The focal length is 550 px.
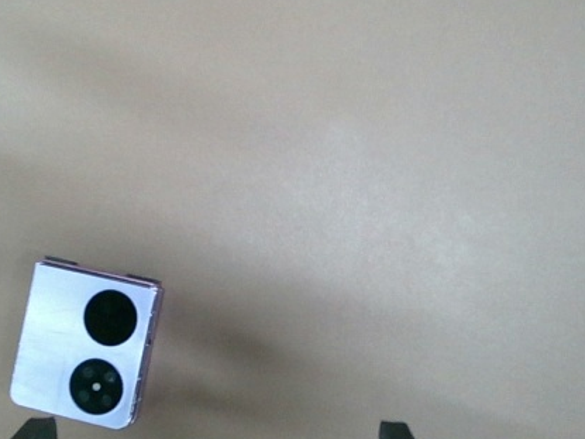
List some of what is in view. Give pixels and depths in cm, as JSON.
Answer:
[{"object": "phone", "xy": [86, 345], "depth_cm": 30.4}]

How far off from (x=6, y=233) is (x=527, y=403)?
324 mm

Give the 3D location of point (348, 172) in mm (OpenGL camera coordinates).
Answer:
(33, 27, -323)

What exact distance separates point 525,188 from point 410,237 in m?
0.07

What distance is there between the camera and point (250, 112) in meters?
0.33

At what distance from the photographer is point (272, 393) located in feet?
1.04

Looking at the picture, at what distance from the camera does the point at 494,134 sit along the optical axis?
32.3 centimetres

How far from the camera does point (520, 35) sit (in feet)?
1.07

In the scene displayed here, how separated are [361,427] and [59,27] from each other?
0.30 m

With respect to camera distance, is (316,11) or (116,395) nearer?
(116,395)

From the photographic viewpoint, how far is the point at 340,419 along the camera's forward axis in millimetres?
314

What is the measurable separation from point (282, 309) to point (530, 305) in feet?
0.46

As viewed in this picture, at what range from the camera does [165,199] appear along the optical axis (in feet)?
1.06

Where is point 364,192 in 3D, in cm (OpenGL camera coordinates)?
(4.1, 1.5, -32.2)

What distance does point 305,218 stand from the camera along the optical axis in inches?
12.67

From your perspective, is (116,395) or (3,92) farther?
(3,92)

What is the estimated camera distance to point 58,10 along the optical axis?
333 millimetres

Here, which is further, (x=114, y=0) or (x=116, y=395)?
(x=114, y=0)
